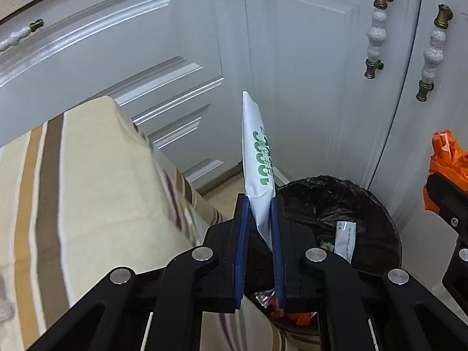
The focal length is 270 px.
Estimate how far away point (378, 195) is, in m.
0.440
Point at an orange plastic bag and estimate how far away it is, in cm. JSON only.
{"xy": [454, 164], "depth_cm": 13.4}
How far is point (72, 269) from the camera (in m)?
0.135
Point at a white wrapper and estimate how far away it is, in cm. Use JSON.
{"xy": [258, 173], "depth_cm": 13.1}
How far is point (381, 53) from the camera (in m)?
0.304
